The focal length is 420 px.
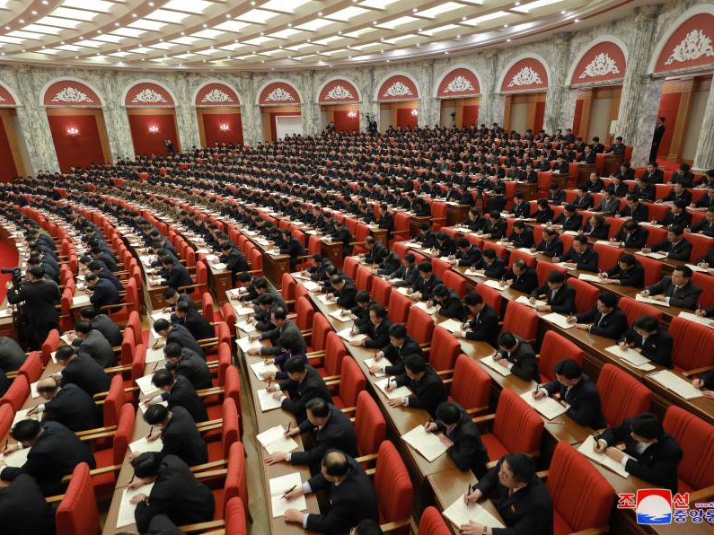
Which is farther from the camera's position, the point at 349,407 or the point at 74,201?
the point at 74,201

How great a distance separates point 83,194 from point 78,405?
615 inches

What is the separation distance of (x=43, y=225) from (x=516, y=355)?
43.8 feet

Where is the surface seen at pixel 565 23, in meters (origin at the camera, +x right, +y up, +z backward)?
(6.55, 7.67, -13.60)

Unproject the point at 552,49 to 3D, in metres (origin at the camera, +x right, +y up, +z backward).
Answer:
(7.23, 8.05, -15.96)

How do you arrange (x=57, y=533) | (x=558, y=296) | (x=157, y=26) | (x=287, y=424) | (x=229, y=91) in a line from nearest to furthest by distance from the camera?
(x=57, y=533), (x=287, y=424), (x=558, y=296), (x=157, y=26), (x=229, y=91)

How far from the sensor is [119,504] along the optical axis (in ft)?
9.54

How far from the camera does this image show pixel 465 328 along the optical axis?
486cm

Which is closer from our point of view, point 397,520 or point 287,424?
point 397,520

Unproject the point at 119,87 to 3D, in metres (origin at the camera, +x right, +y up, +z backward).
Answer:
(-12.37, 9.35, -21.62)

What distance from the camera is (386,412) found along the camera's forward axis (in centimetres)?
381

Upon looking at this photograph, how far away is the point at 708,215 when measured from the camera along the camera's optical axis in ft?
20.8

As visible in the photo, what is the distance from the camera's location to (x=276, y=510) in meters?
2.84

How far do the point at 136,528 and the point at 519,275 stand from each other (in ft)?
16.2

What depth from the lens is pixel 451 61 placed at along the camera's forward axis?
20.4 m

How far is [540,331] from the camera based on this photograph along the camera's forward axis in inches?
196

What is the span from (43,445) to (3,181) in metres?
22.4

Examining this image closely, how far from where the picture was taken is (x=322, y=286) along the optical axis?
6.30 m

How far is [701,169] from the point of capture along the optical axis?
979cm

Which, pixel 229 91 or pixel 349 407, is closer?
pixel 349 407

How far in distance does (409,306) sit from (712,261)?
12.8 feet

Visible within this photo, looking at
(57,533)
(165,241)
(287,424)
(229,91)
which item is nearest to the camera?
(57,533)

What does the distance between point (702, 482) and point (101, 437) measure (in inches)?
188
